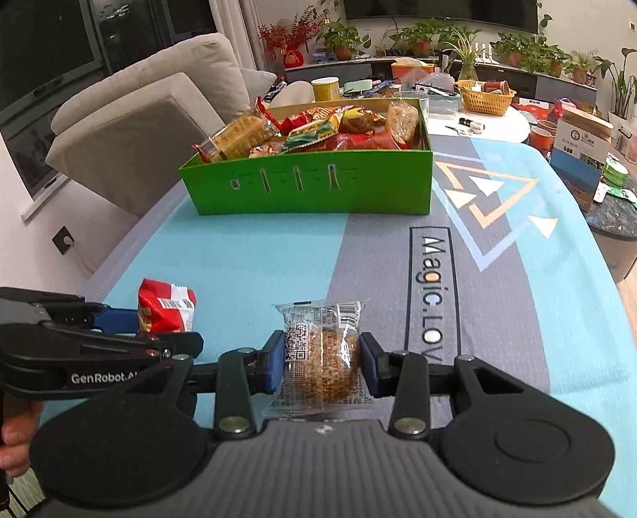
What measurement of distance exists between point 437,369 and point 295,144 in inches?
10.47

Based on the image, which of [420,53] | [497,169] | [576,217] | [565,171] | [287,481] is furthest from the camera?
[420,53]

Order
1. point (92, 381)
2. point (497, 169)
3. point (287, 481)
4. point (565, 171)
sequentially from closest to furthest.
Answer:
1. point (287, 481)
2. point (92, 381)
3. point (497, 169)
4. point (565, 171)

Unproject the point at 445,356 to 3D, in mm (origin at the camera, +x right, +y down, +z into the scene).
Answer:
(83, 63, 176)

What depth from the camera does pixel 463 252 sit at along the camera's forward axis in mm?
239

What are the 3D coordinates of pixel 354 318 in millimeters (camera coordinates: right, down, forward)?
(17, 28, 138)

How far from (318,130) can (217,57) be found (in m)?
0.405

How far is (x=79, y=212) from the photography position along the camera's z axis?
93.7 centimetres

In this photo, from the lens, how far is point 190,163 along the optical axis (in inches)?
13.07

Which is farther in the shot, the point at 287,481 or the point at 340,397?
the point at 340,397

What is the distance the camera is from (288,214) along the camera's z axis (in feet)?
1.060

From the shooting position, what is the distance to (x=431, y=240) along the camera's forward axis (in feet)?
0.844

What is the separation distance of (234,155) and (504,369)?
13.33 inches

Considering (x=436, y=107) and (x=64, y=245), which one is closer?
(x=436, y=107)

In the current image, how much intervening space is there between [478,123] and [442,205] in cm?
54.6

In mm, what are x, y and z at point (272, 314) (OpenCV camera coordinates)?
(-35, 43, 228)

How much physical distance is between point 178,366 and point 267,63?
2.600 meters

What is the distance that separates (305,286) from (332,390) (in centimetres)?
12.9

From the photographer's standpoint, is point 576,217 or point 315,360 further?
point 576,217

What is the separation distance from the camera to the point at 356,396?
0.120 meters

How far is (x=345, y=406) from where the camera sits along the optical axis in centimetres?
11.9

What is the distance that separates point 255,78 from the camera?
71.9cm

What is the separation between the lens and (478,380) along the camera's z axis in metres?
0.070
